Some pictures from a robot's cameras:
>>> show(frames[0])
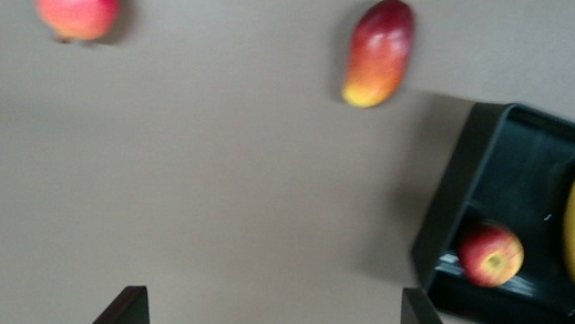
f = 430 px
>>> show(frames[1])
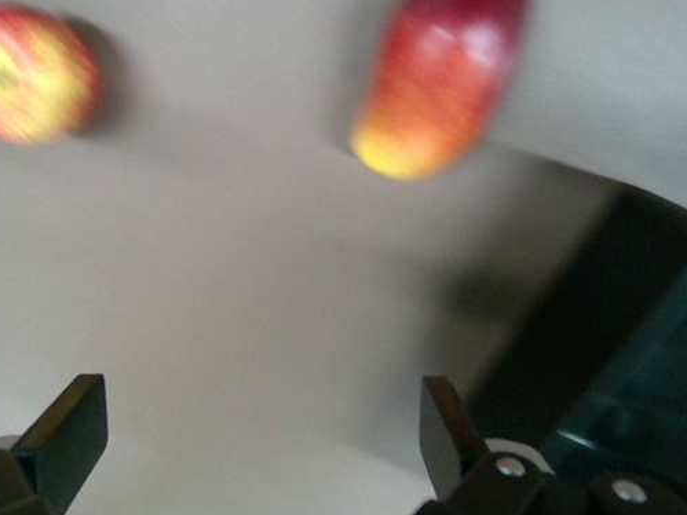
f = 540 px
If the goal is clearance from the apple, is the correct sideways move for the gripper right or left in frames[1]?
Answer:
right
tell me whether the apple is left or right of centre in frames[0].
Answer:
right
